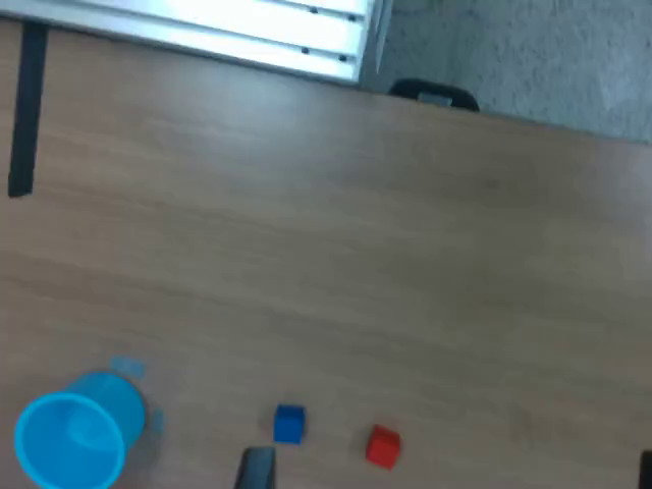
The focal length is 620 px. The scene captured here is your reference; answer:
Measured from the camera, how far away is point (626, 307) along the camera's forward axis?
55.4 cm

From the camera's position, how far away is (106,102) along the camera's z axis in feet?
1.83

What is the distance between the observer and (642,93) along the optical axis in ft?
3.88

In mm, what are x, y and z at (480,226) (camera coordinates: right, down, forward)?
(137, -17, 550)

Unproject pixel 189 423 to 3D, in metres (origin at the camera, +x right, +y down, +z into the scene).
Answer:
(-0.132, 0.173, 0.611)

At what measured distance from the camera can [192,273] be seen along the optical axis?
58.1cm

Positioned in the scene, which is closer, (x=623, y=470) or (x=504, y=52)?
(x=623, y=470)

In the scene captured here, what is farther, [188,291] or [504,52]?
[504,52]

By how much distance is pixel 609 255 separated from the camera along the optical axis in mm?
546

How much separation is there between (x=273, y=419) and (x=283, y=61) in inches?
13.09

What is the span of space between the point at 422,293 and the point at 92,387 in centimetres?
30.9

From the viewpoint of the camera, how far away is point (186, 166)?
1.846 ft

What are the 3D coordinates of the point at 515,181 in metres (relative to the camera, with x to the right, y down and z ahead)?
(0.165, -0.056, 0.541)

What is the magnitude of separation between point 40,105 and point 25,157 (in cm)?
5.0

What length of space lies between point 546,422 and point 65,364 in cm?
45.9

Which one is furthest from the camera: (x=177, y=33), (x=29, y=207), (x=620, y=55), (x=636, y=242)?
(x=620, y=55)

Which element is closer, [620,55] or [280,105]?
[280,105]

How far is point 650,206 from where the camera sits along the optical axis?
53.6 cm

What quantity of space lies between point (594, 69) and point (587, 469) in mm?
848

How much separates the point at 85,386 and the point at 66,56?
29.4 cm

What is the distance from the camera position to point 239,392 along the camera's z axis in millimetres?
600

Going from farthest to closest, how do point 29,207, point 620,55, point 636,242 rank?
1. point 620,55
2. point 29,207
3. point 636,242

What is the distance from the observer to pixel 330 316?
577 mm
